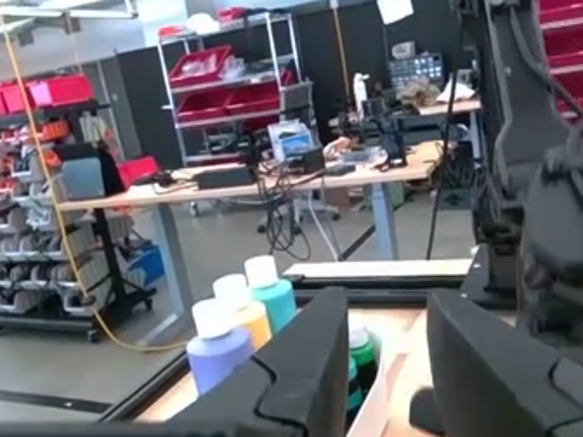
1. Need depth of the large blue bottle at [271, 290] from the camera. Answer in mm.
509 millimeters.
2. The large blue bottle at [271, 290] sideways from the fingers: how far? Answer in mm.
73 millimeters to the left.
